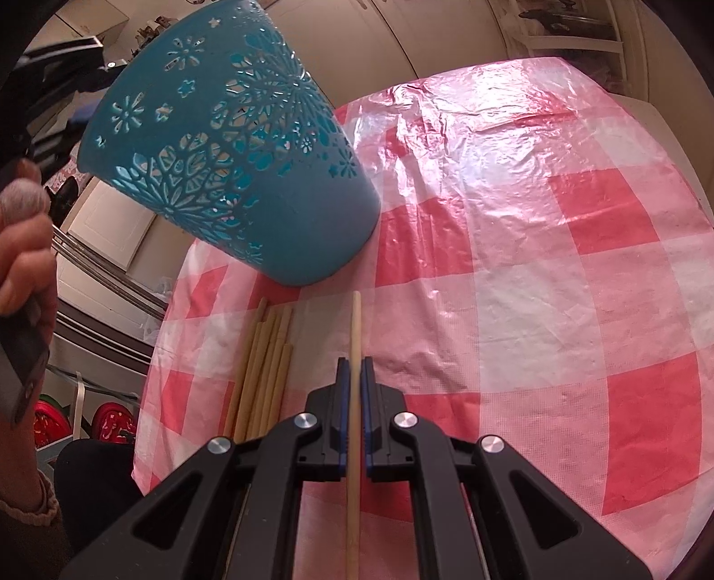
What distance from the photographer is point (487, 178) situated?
0.14 metres

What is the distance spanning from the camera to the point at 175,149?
0.267 feet

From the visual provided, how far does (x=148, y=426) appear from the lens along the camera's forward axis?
20.6 centimetres

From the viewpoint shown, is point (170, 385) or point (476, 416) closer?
point (476, 416)

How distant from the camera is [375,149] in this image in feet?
0.72

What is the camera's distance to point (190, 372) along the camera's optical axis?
8.09 inches

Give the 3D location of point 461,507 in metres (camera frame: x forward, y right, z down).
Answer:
(0.044, 0.023, 0.048)

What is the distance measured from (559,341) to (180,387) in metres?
0.28

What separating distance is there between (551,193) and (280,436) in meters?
0.17

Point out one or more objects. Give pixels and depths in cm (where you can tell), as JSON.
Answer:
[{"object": "red-and-white checked cloth", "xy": [559, 277], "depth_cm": 10.0}, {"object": "holder", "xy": [230, 147], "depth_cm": 9.3}, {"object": "single chopstick", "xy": [355, 403]}]

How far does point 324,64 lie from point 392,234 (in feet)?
3.42

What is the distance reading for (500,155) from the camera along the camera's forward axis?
0.485 feet

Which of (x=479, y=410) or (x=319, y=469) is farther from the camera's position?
(x=479, y=410)

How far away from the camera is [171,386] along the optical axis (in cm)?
21.3

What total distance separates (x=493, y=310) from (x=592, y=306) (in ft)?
0.15

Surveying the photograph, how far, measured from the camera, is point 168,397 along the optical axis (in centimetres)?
20.7

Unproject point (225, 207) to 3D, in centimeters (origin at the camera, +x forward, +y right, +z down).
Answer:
(11.3, -6.0, -3.8)

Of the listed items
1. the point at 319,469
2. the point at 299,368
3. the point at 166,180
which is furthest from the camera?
the point at 299,368
